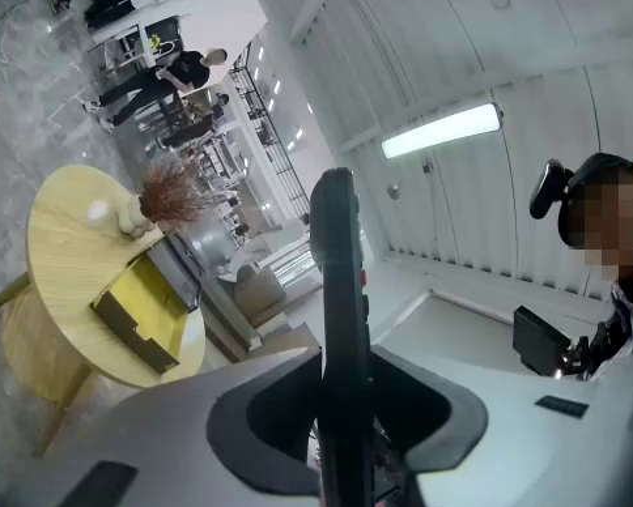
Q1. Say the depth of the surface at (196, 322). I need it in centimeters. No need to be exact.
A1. 62 centimeters

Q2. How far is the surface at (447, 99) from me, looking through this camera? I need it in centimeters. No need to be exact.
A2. 113 centimeters

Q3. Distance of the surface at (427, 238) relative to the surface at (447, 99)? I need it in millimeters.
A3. 1667 millimeters

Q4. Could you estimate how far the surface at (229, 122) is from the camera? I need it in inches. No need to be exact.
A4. 231 inches

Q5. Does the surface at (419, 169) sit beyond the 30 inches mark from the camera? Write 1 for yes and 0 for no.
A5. 1

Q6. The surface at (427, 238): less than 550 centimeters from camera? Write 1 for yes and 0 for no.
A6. 1

